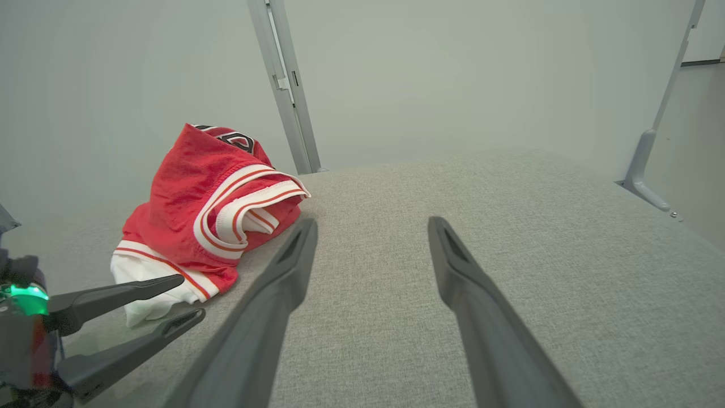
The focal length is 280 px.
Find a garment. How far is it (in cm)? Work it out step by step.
Location: (220, 207)
Opposite edges: (150, 193), (237, 274)
Size in pixels = √((237 − 150)² + (274 − 193)²) = 119 px
Physical size ≈ 11.6 cm
Distance = focal length × physical size ÷ size in pixels = 280 × 11.6 ÷ 119 = 27.3 cm
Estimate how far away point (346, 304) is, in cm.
23.4
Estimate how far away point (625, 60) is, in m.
0.67
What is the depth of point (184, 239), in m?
0.25
